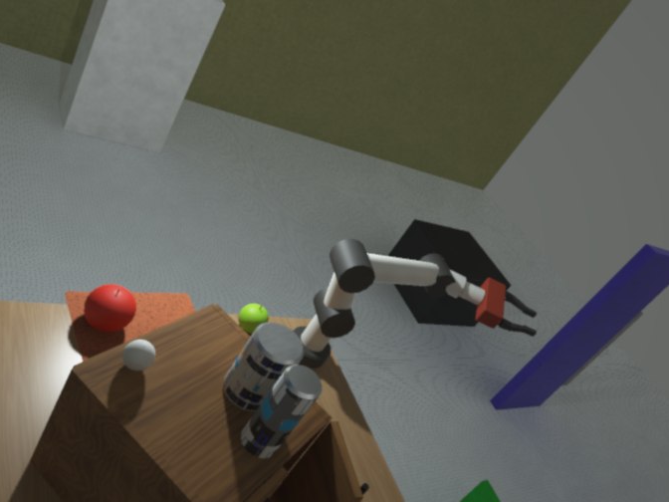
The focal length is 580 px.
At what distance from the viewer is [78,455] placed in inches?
30.26

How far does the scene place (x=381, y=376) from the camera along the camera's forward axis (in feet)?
9.30

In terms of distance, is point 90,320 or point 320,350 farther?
point 320,350

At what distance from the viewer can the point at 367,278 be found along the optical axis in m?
1.12

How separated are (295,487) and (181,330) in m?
0.31

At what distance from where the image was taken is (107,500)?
2.493 feet

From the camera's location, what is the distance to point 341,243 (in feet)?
3.77

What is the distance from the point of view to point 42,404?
0.90m

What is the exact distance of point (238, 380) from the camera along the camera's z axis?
0.80 meters

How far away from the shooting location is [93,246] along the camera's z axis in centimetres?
253.3

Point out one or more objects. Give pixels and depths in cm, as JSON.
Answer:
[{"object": "ball", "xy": [138, 355], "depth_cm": 75.5}, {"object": "can", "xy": [262, 365], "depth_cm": 76.7}]

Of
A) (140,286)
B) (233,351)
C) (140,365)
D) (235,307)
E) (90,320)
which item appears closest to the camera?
(140,365)

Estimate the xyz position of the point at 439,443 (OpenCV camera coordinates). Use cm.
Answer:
(48.9, 89.8, 267.5)

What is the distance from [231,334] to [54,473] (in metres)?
0.29

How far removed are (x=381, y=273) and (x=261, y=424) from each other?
1.685 ft

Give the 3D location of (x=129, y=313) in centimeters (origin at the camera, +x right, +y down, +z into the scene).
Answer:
(-35.5, 10.9, 104.2)

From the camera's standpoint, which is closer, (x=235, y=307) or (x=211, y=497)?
(x=211, y=497)

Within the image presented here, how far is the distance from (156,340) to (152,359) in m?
0.07
